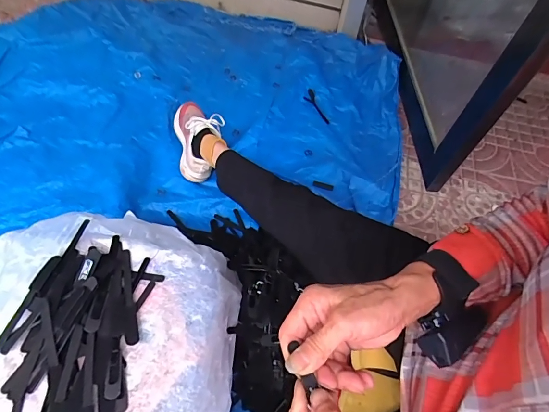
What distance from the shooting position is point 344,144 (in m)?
1.05

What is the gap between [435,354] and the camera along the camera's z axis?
1.019ft

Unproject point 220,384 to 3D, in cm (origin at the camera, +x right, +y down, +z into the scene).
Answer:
(-7.6, 25.7, 52.3)

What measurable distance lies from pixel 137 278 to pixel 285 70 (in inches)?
35.27

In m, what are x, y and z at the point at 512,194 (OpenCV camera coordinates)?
(0.710, -0.036, 0.992)

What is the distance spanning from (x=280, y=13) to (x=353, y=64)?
367 mm

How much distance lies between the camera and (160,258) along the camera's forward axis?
564mm

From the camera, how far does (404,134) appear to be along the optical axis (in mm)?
1077

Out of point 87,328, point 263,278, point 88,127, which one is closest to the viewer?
point 87,328

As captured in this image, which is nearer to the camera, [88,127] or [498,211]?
[498,211]

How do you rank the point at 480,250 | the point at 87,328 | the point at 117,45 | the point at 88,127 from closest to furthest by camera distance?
the point at 480,250 < the point at 87,328 < the point at 88,127 < the point at 117,45

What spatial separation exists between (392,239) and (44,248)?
1.821 feet

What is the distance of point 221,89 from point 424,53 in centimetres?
73.5

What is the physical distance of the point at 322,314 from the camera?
0.964 feet

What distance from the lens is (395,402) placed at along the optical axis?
1.514ft

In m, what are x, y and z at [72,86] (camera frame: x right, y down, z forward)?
(-0.615, -0.368, 1.079)

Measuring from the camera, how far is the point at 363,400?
0.47 m

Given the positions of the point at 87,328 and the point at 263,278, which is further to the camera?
the point at 263,278

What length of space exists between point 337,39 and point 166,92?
63.5 cm

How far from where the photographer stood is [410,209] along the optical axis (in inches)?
37.04

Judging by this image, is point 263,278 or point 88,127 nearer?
point 263,278

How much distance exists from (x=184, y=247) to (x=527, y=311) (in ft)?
1.54

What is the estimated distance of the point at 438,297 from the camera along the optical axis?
11.97 inches
